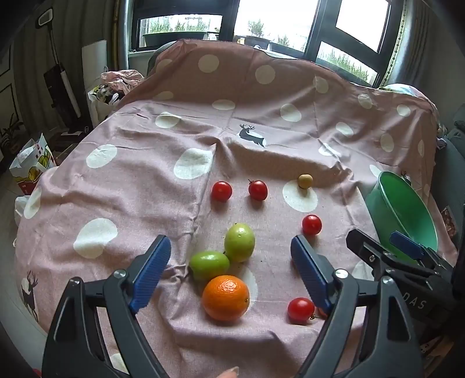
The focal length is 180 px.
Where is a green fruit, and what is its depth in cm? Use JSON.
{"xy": [239, 239], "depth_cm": 18.2}
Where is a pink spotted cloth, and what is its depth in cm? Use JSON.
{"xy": [233, 113], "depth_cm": 44.9}
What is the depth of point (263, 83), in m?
0.49
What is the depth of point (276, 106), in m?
0.47
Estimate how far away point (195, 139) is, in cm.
33.0
